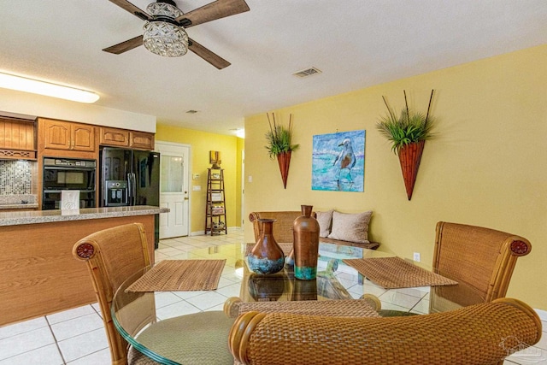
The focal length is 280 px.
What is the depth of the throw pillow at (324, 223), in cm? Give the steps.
Opposite edges: (324, 211), (324, 237)
Actual span: about 35.8 cm
Span in pixels = 237 - 211 = 26 px
Depth = focal length * actual span / span in pixels = 280 * 35.8 / 26 = 385.5 cm
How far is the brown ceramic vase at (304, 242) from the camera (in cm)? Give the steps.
Opposite edges: (306, 205), (306, 280)
Actual span: about 35.6 cm
Span in pixels = 280 - 205 = 75 px
Depth = focal length * actual span / span in pixels = 280 * 35.6 / 75 = 132.9 cm
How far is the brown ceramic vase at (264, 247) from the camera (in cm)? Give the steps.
Opposite edges: (265, 218), (265, 274)
Actual span: about 26.8 cm
Span in pixels = 274 - 218 = 56 px
Depth = focal length * actual span / span in pixels = 280 * 26.8 / 56 = 134.0 cm
